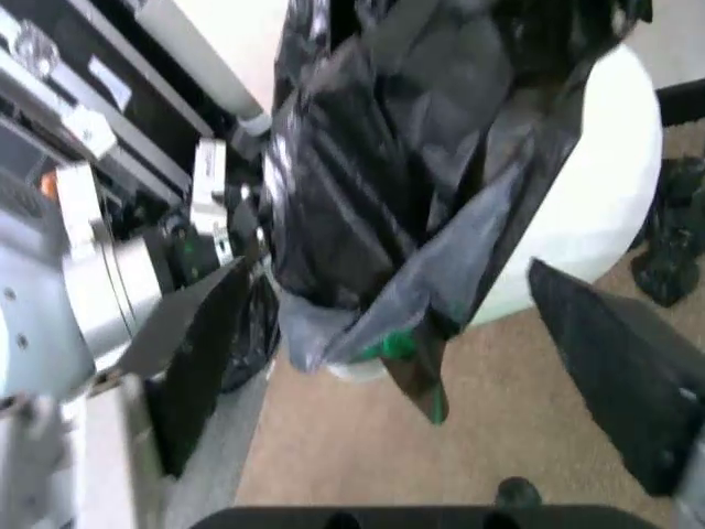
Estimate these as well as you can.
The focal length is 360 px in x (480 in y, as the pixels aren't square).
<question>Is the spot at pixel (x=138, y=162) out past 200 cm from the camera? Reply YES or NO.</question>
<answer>NO.</answer>
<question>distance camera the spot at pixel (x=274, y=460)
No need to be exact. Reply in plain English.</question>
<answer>The camera sees the spot at pixel (x=274, y=460) at a depth of 76 cm.</answer>
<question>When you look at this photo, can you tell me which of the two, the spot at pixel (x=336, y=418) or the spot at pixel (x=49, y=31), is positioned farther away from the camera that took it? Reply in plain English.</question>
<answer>Between the spot at pixel (x=49, y=31) and the spot at pixel (x=336, y=418), the one that lies farther from the camera is the spot at pixel (x=49, y=31).</answer>
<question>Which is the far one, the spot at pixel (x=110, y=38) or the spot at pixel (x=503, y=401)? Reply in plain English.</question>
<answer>Given the spot at pixel (x=110, y=38) and the spot at pixel (x=503, y=401), the farther one from the lens is the spot at pixel (x=110, y=38).</answer>
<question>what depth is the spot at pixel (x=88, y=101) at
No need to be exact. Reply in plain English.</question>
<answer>The spot at pixel (x=88, y=101) appears at a camera distance of 96 cm.</answer>
